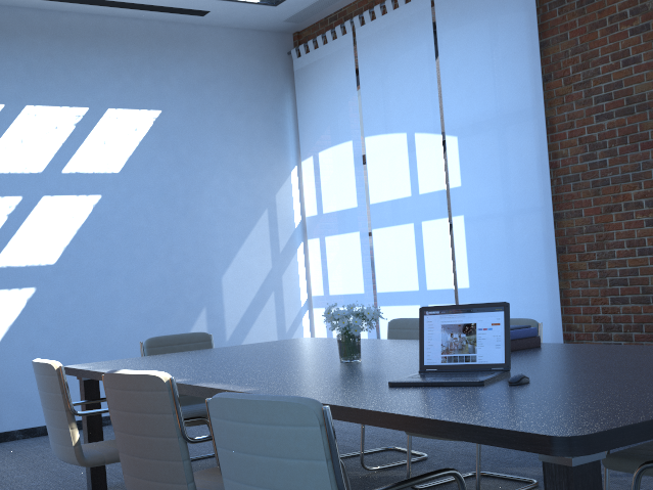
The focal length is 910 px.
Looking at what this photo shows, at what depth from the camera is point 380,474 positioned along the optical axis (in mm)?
5593

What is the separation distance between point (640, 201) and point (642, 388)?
3.64 meters

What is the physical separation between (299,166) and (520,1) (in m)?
3.77

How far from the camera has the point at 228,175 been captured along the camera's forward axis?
9684 mm

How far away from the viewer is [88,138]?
8958mm

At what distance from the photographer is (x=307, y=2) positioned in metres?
9.11

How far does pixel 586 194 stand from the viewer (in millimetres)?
6581

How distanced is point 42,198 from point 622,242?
17.5 ft

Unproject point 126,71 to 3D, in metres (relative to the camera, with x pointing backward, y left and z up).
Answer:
(-9.20, 1.99, 1.73)

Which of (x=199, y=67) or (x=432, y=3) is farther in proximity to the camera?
(x=199, y=67)

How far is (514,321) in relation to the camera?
5.14m

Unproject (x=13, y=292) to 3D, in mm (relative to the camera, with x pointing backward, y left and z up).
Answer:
(-8497, 2862, -434)

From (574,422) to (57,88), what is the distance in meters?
7.54

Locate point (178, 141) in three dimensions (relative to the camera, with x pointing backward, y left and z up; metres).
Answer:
(-9.42, 1.51, 1.06)

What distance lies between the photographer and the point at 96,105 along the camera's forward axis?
9.02 meters

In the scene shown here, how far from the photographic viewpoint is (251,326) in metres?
9.69

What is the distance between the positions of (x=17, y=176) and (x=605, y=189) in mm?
5327

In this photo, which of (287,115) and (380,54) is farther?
(287,115)

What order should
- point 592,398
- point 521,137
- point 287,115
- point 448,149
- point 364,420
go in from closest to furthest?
point 592,398 → point 364,420 → point 521,137 → point 448,149 → point 287,115

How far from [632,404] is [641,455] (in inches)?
51.0

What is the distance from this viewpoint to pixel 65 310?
872cm

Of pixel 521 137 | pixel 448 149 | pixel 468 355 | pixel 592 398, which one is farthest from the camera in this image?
pixel 448 149

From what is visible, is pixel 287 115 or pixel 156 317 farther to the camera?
pixel 287 115
